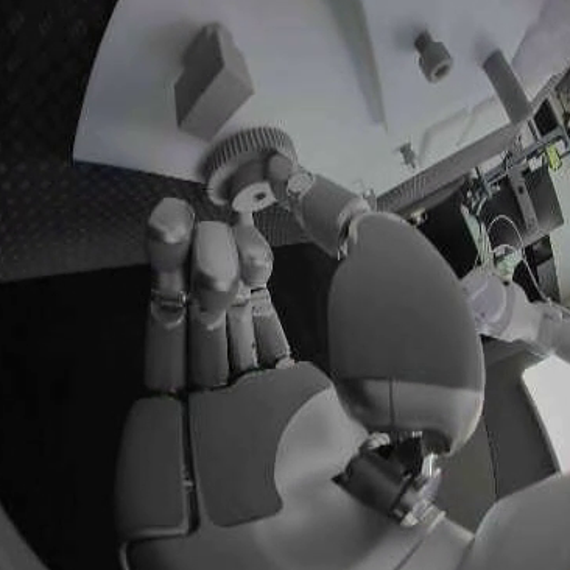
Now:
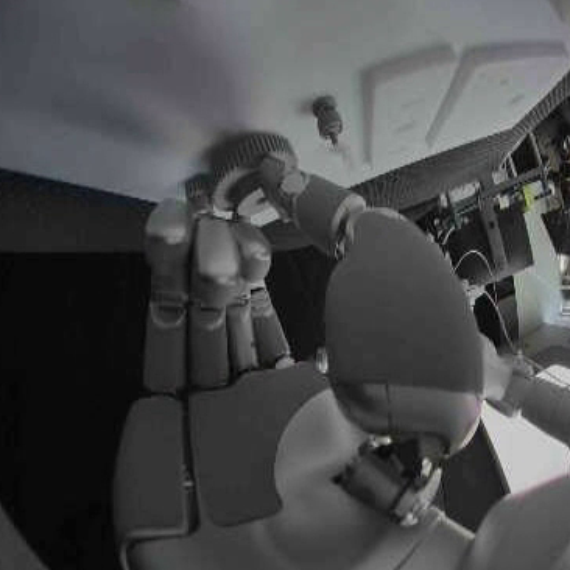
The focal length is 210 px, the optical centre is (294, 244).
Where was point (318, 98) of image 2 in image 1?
[402, 147]
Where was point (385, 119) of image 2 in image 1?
[431, 148]
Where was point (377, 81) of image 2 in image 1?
[430, 137]
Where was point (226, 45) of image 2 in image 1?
[377, 138]
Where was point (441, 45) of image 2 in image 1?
[460, 113]
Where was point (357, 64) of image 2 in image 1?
[421, 131]
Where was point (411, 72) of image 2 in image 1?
[446, 129]
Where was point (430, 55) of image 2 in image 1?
[454, 118]
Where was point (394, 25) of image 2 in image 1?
[439, 116]
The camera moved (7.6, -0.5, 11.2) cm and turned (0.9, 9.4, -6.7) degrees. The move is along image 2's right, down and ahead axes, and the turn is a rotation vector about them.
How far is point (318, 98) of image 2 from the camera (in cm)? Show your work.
Match in image 1: (402, 147)
Lens distortion: too large to triangulate
Depth by eye ~ 10.2 cm
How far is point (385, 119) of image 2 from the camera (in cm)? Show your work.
Match in image 1: (431, 148)
Lens distortion: too large to triangulate
Depth by eye ~ 12.1 cm
